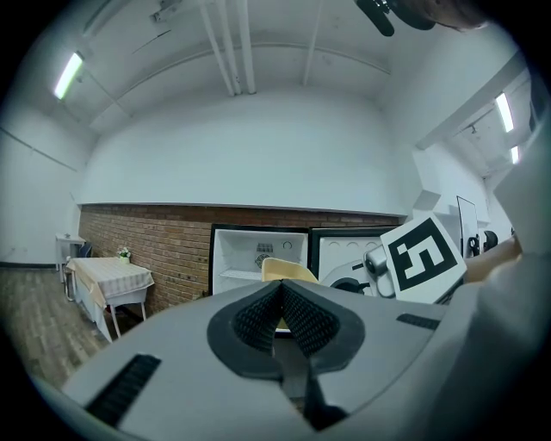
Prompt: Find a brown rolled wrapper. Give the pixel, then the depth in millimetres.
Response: not in view

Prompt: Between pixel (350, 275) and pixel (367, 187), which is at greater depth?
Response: pixel (367, 187)

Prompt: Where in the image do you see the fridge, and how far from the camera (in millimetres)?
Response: (256, 259), 689 mm

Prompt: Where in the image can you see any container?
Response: (288, 271)

